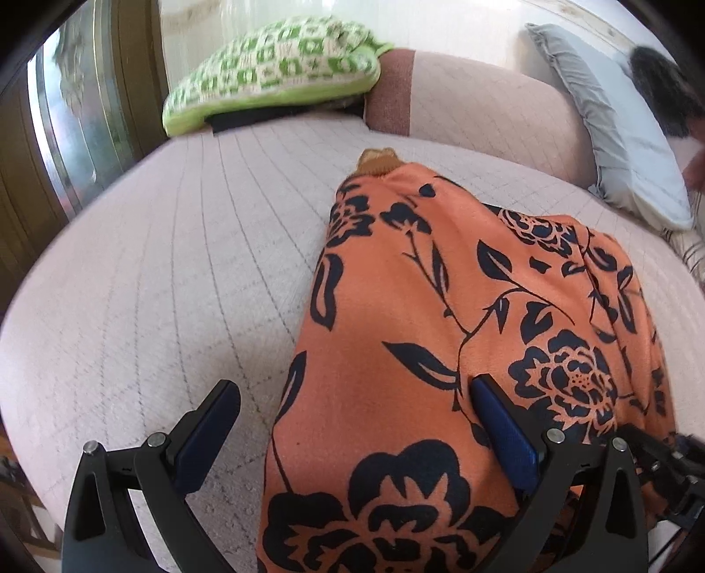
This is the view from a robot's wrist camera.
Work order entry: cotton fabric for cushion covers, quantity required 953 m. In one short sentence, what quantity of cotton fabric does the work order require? The work order requires 953 m of cotton fabric.
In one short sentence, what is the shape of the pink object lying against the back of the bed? It is roughly cylindrical.
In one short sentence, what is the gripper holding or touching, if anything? The gripper appears to be touching an orange fabric item with a dark floral print.
Tell me how far into the scene the pink bolster seen at (463, 96) sits, measured from the camera. Give it in centimetres. 39.0 cm
Could you tell me how far apart the pink bolster seen at (463, 96) and the pale quilted bed cover seen at (155, 272) really are (centimetres)? 58.6 cm
What's the distance between the point at (315, 232) and the point at (544, 428) (centimetres)? 20.9 cm
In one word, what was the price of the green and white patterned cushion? Unknown
